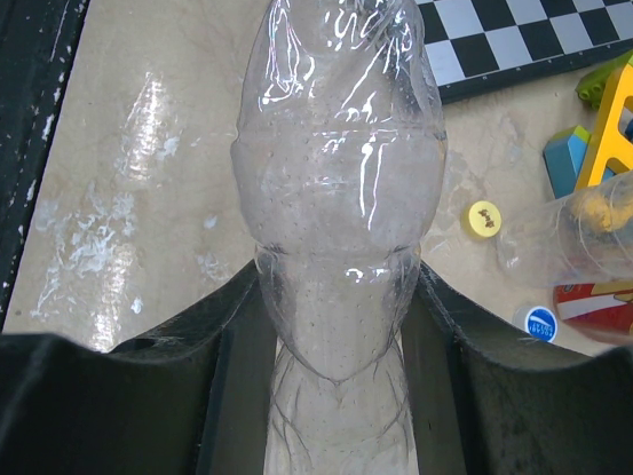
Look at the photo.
**The bottle seen at (339, 148) needs to end up where the yellow cap seen at (481, 218) is; how far left/right, up/down and forward/back should it go by the camera's axes?
1: 10.7 cm to the right, 2.0 cm up and 25.9 cm forward
2: 10.7 cm to the left, 2.0 cm up and 25.9 cm forward
3: 10.7 cm to the left, 2.0 cm down and 25.9 cm forward
4: 10.7 cm to the right, 2.0 cm down and 25.9 cm forward**
4

**If someone slid the bottle over to the checkerboard seen at (507, 23), would it travel up or down in the frame?
1: down
2: up**
2

**Would the yellow cap seen at (481, 218) be too wide for fingers opened to 5.3 cm?
1: No
2: Yes**
1

**If the bottle were picked up and set down at the checkerboard seen at (507, 23), which way would it have moved across the image: left or right?
1: right
2: left**
1

**To end up at the bottle, does the checkerboard seen at (507, 23) have to move farther from the camera or closer to it?
1: closer
2: farther**
1

